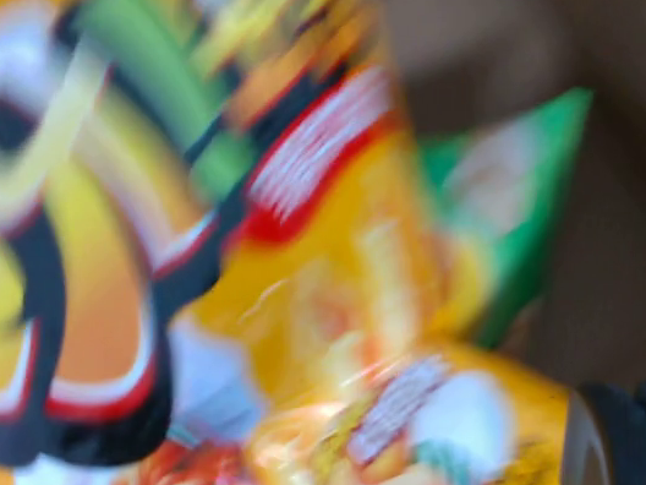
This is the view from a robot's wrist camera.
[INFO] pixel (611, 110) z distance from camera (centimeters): 36.4
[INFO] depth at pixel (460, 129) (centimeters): 36.6
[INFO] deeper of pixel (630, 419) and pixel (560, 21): pixel (560, 21)
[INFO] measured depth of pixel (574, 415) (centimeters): 11.1
